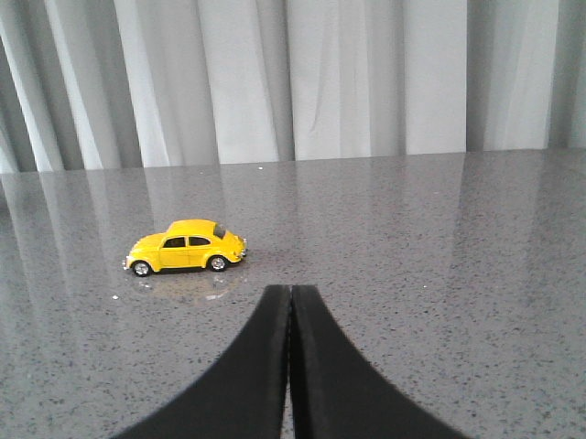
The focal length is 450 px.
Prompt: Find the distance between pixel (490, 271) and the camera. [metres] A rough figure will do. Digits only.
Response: 0.38

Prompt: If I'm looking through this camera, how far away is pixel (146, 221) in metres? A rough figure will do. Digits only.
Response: 0.54

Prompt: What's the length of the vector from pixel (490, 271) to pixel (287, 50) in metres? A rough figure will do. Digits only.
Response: 0.47

